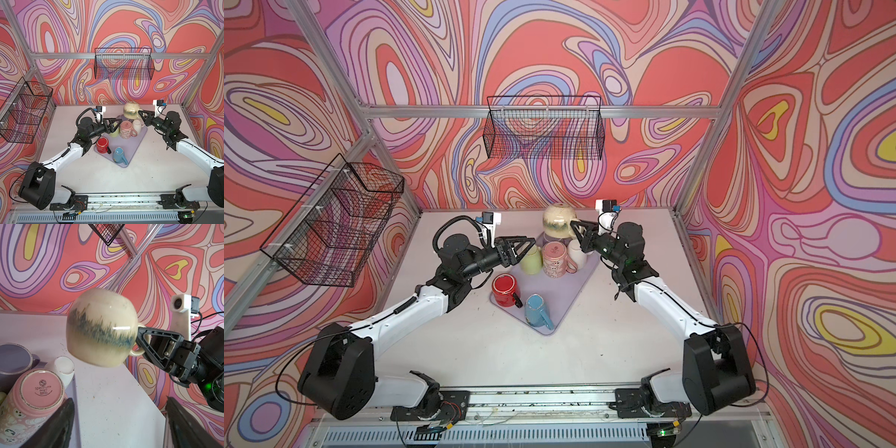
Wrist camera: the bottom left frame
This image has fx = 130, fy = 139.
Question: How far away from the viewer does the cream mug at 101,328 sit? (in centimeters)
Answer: Approximately 13.9 centimeters

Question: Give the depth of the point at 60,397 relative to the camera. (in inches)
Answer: Approximately 9.7 inches

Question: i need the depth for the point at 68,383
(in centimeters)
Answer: Approximately 32.6 centimeters

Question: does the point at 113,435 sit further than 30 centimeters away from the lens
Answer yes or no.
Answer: Yes

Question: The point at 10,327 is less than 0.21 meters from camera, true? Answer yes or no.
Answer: No

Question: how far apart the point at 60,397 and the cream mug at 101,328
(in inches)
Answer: Approximately 7.1 inches

